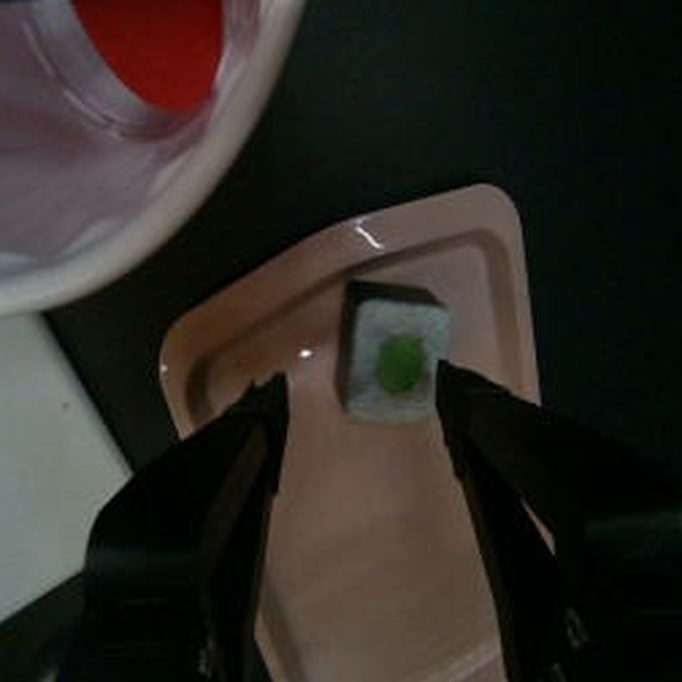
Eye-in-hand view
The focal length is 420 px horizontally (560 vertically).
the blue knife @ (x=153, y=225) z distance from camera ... not visible
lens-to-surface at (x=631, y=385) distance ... 0.21 m
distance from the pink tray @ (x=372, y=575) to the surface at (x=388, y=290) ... 0.11 m
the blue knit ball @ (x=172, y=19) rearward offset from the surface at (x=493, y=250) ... blue knit ball not found
